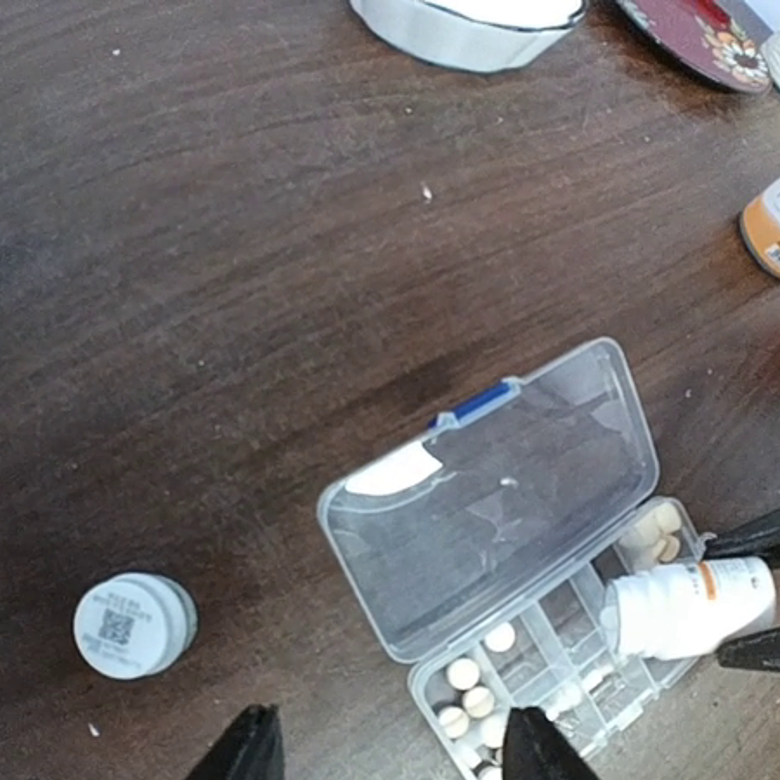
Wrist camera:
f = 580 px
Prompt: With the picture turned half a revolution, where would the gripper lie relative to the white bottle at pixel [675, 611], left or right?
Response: right

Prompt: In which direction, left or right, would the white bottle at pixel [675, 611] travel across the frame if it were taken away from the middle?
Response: right

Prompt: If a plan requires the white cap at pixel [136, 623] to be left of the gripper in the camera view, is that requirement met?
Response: yes

